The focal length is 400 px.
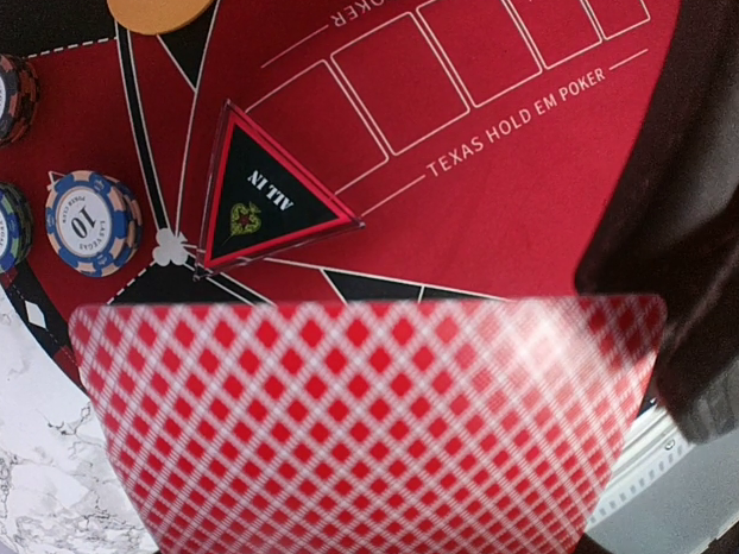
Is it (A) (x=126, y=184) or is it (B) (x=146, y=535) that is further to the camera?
(B) (x=146, y=535)

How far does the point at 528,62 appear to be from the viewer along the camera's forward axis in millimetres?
137

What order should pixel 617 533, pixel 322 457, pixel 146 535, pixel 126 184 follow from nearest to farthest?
pixel 322 457
pixel 126 184
pixel 146 535
pixel 617 533

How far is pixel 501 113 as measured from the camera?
14.4cm

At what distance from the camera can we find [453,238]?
160 millimetres

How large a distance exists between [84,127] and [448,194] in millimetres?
151

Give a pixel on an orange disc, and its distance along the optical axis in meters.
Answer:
[162,6], 0.112 meters

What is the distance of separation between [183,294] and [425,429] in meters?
0.144

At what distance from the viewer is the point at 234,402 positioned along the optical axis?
37mm

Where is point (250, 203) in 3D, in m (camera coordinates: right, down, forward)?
(-0.044, -0.027, 0.142)

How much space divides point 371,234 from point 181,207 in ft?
0.249

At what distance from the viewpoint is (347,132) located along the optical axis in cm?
14.1

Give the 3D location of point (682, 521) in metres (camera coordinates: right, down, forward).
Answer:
(0.368, 0.284, 0.309)

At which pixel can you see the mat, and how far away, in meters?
(497, 206), 0.157 meters

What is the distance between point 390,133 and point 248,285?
0.081 metres

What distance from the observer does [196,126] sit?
0.134 meters

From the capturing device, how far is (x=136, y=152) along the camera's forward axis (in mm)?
134

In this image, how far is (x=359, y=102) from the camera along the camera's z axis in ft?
0.453
